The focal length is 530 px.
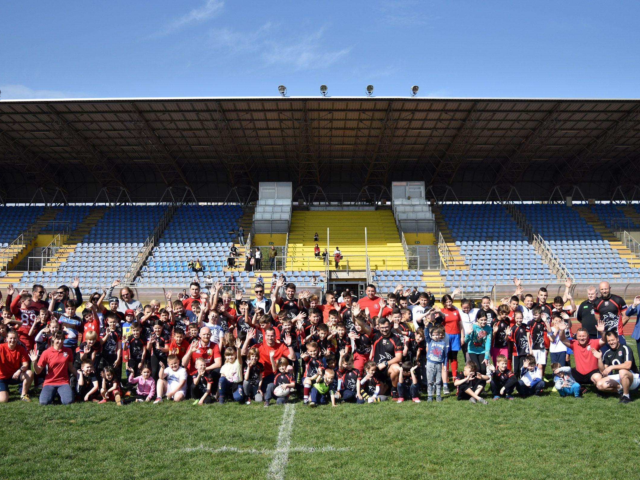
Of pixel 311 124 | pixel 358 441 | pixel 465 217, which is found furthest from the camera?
pixel 465 217

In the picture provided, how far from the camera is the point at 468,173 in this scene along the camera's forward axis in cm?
3492

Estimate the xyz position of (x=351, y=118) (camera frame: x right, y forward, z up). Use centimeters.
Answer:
(159, 2656, 613)

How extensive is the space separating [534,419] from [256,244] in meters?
23.7

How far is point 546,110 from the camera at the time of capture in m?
25.6

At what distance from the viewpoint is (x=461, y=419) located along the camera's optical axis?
7.67 metres

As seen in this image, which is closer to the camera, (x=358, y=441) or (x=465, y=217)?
(x=358, y=441)

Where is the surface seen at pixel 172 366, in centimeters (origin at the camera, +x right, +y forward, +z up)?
(-257, 924, -220)

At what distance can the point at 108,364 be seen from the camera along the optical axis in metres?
9.81

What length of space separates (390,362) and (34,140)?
27.6m

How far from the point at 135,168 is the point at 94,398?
27701mm

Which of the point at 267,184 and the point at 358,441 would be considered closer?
the point at 358,441

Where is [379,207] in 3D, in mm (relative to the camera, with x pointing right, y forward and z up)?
(3896, 34290, 2131)

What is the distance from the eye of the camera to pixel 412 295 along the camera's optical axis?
1244 cm

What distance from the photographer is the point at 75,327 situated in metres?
10.1

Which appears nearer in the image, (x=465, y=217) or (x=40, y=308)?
(x=40, y=308)

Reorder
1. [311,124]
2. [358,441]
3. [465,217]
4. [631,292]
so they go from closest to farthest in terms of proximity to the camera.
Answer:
[358,441]
[631,292]
[311,124]
[465,217]

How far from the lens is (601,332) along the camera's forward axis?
9.65m

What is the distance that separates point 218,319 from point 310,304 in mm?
1847

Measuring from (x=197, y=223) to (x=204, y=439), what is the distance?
2576 cm

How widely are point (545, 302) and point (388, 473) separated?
6494 mm

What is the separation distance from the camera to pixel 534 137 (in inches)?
1090

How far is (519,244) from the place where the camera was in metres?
28.4
